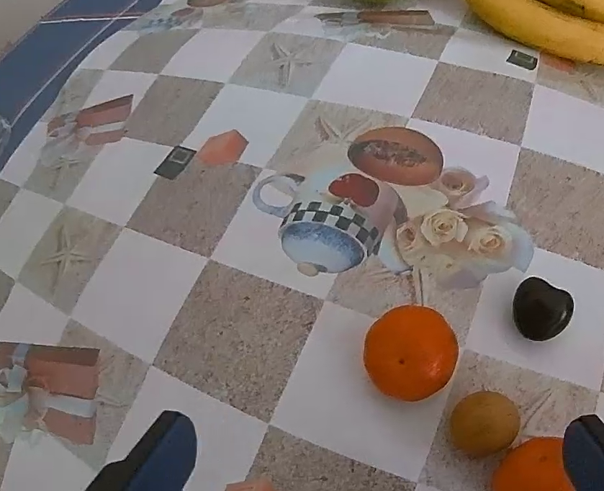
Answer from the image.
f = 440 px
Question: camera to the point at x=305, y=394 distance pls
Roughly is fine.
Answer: 18 cm

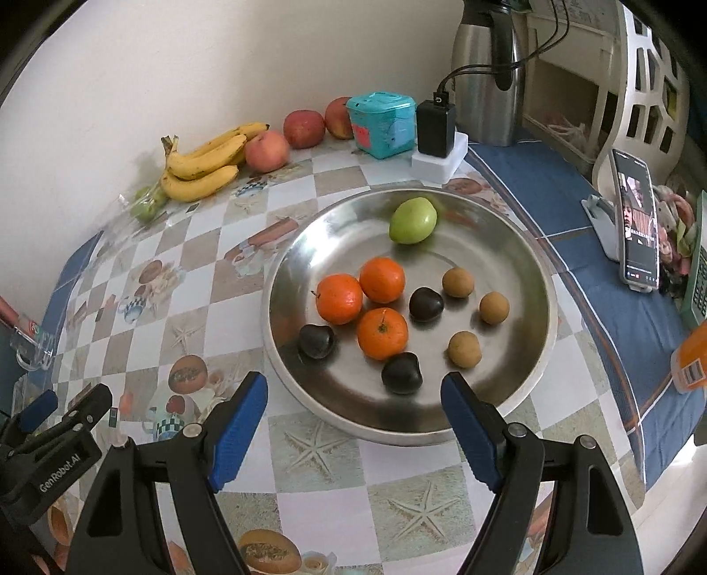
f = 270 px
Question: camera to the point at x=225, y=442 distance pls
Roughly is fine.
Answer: 7 cm

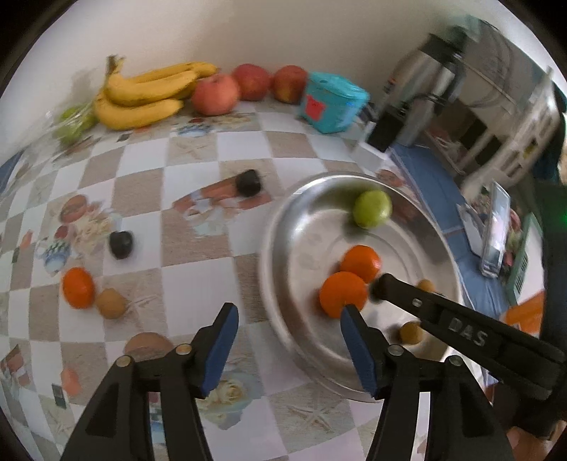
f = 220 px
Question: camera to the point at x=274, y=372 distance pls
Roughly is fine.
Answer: 15 cm

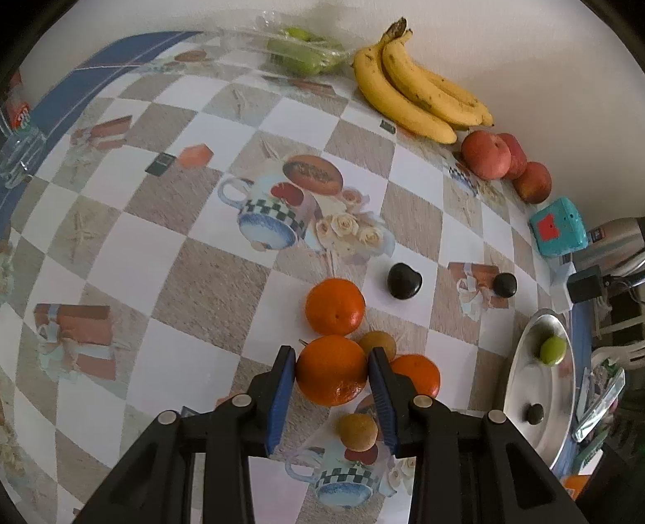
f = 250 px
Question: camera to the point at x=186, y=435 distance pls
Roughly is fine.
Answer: 6 cm

